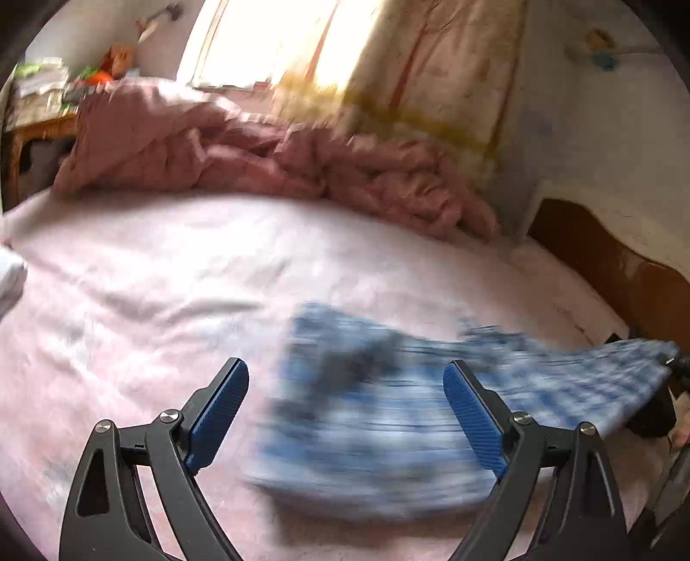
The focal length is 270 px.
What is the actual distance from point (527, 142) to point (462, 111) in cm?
53.9

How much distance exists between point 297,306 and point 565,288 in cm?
84.7

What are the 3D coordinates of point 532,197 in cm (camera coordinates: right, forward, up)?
(114.6, 124.0, 54.4)

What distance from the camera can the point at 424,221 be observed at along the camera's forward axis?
722 mm

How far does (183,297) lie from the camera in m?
0.25

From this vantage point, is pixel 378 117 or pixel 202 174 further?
pixel 378 117

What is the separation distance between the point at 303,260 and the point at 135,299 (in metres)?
0.25

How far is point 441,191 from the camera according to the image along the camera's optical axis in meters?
0.78

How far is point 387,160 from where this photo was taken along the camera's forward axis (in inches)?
28.79

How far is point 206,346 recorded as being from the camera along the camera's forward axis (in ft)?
0.70

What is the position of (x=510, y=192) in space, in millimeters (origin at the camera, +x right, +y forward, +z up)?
(978, 1258, 553)

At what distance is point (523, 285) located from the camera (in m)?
0.67

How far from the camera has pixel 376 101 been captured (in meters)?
1.02

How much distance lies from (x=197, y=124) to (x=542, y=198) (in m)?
1.67

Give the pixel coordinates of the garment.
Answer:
[380,414]

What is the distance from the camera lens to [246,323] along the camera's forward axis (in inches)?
9.98

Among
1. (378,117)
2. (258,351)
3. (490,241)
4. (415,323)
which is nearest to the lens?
(258,351)

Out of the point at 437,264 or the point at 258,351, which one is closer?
the point at 258,351
